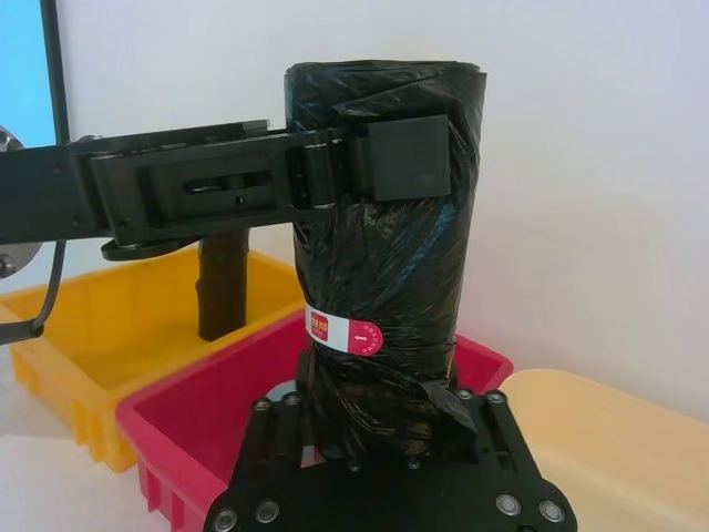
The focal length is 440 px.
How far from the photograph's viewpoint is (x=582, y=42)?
0.336m

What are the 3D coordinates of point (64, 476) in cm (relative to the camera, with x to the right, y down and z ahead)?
(-19.2, 13.8, 28.4)

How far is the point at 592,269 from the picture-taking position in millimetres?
365

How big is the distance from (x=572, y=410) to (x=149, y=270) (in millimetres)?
393

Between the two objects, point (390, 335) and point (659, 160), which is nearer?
point (390, 335)

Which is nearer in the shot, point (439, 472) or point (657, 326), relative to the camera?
point (439, 472)

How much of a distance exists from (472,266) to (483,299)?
3.4 centimetres

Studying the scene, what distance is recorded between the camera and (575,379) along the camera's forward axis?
325mm

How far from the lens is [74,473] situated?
286 millimetres

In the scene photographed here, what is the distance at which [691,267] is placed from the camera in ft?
1.072

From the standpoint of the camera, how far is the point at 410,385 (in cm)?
12.3

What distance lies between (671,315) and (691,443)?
0.098 meters

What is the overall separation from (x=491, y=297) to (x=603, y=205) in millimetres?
126

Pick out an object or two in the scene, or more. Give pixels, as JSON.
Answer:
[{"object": "red-and-white label band", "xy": [345, 331]}]

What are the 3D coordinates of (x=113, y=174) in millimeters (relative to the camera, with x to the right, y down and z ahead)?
(-60, -23, 107)

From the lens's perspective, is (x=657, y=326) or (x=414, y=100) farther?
(x=657, y=326)

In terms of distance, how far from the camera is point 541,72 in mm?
354

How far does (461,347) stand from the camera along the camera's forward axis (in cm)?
37.5
